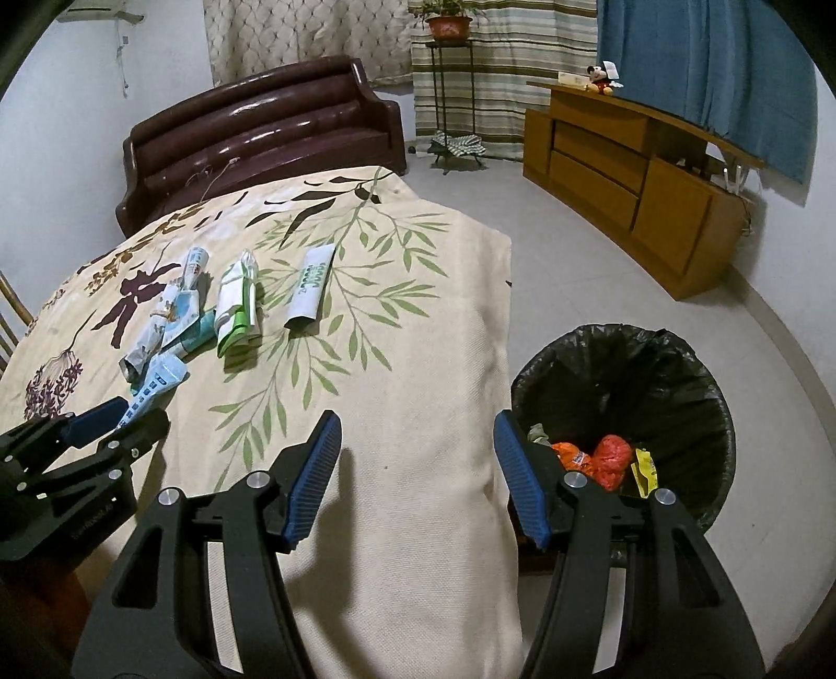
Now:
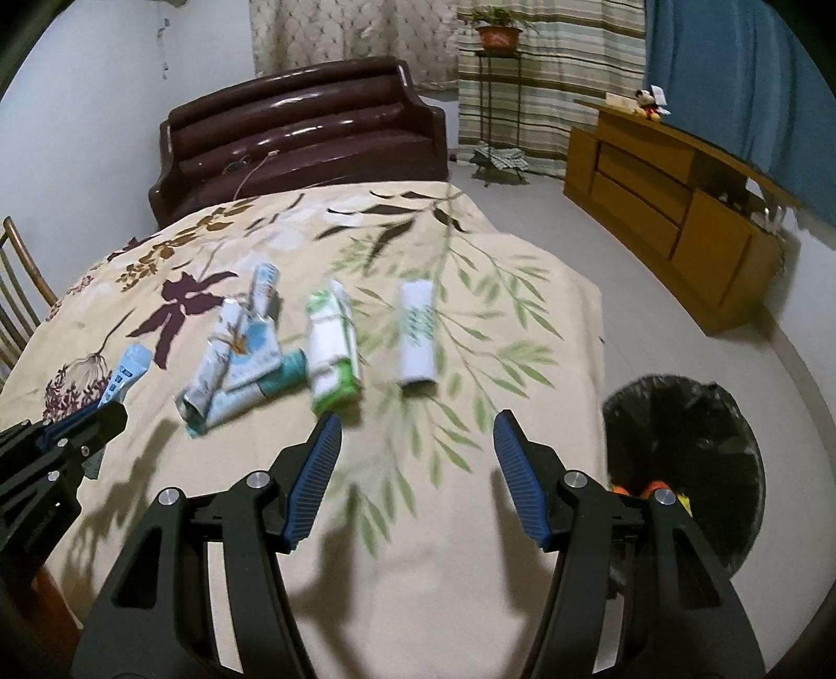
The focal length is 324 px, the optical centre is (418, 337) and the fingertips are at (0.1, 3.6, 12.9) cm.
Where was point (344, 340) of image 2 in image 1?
[243, 295]
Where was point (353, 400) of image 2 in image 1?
[251, 346]
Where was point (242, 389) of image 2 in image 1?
[169, 348]
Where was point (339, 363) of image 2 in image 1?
[236, 312]
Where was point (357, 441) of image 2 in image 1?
[251, 379]
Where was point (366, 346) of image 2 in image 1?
[270, 303]
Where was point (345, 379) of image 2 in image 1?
[239, 324]
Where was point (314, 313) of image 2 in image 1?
[224, 277]
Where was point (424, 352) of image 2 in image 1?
[308, 298]
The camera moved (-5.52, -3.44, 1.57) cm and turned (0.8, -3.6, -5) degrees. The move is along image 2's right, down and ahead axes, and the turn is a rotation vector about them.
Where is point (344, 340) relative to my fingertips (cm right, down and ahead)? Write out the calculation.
Same point in image 1: (243, 295)
Lens distortion: too large to triangulate
Estimated depth ≈ 16.5 cm
Right of the camera = (x - centre x) × depth / focal length = (344 - 418) × 16.5 / 324 = -3.8 cm
Down from the camera = (y - centre y) × depth / focal length = (340 - 337) × 16.5 / 324 = 0.2 cm
Offset = (right, down, depth) - fingertips = (-3.8, 0.2, 16.5) - (0.1, 3.6, 12.9) = (-3.9, -3.4, 3.6) cm
Between the fingers? no
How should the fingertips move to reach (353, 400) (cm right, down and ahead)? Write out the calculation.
Same point in image 1: (251, 346)
Lens distortion: too large to triangulate
Estimated depth ≈ 17.0 cm
Right of the camera = (x - centre x) × depth / focal length = (353 - 418) × 17.0 / 324 = -3.4 cm
Down from the camera = (y - centre y) × depth / focal length = (400 - 337) × 17.0 / 324 = 3.3 cm
Offset = (right, down, depth) - fingertips = (-3.4, 3.3, 17.0) - (0.1, 3.6, 12.9) = (-3.5, -0.3, 4.1) cm
Between the fingers? no
